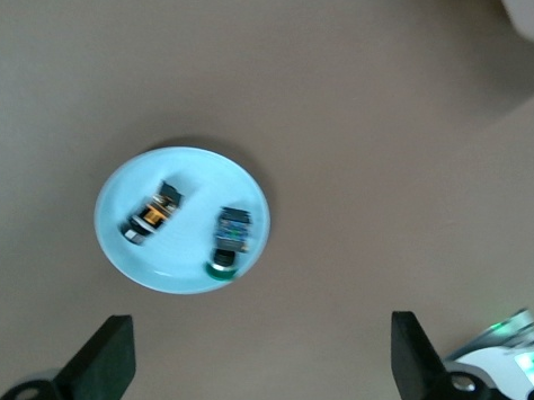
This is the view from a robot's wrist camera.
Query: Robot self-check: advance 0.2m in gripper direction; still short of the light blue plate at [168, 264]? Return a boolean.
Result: true
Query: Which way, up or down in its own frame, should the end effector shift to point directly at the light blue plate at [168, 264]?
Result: down
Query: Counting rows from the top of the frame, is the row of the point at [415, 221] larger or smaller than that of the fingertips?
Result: smaller
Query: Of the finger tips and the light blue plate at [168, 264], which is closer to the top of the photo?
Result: the light blue plate at [168, 264]
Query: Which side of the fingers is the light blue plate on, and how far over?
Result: left: 0.138m
